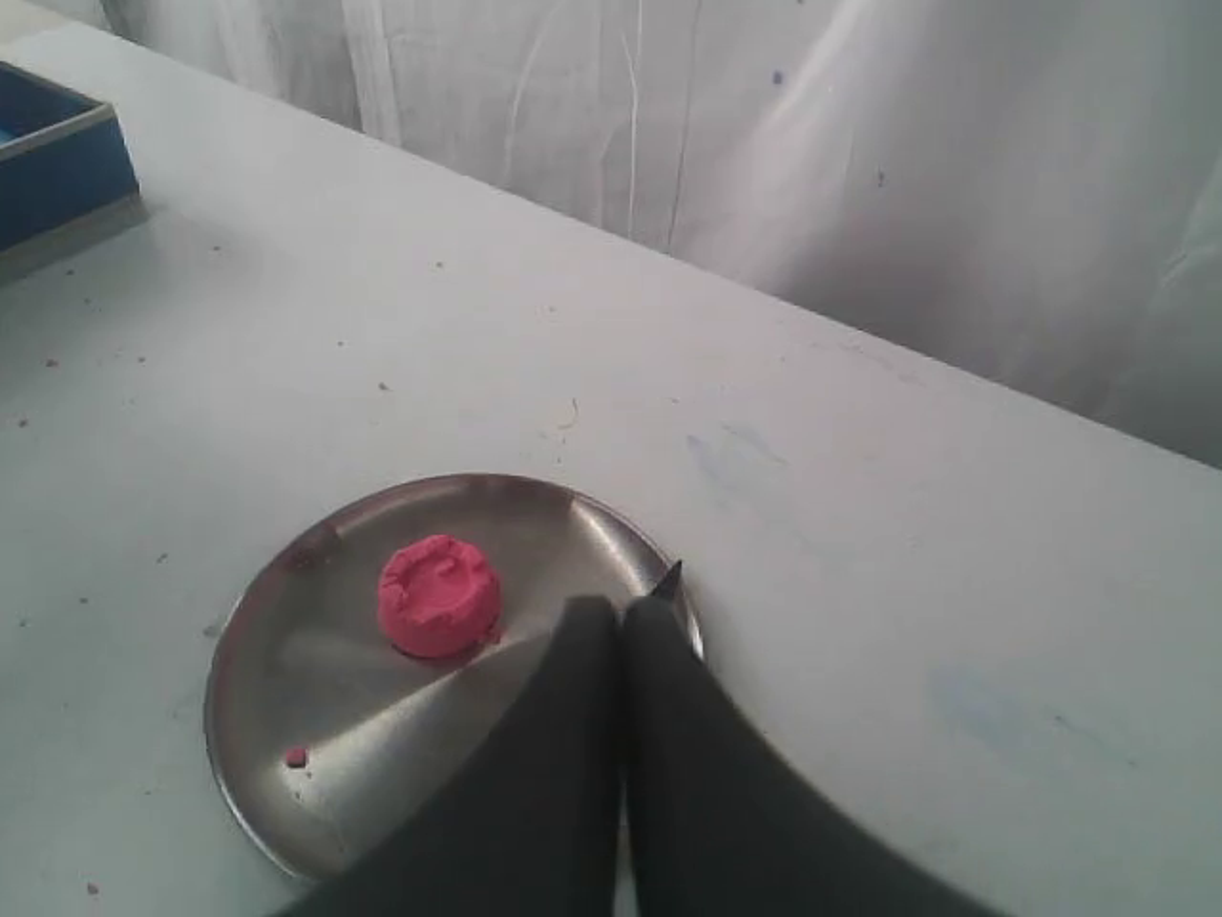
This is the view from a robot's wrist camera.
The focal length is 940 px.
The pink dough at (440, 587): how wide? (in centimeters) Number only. 6.6
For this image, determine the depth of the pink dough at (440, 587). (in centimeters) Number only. 52.5
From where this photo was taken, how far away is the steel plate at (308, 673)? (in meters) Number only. 0.501
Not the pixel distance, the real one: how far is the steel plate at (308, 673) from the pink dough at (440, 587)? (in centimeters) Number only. 8.0
